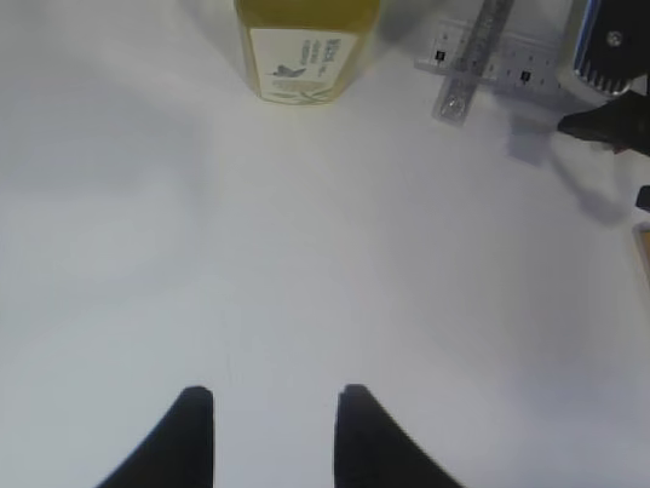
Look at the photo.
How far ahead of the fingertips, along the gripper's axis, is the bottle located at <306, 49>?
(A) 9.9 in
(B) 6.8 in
B
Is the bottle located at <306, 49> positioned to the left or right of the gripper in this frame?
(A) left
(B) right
B
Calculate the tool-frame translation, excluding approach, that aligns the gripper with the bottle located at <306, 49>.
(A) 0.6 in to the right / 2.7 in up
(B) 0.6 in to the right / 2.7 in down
A
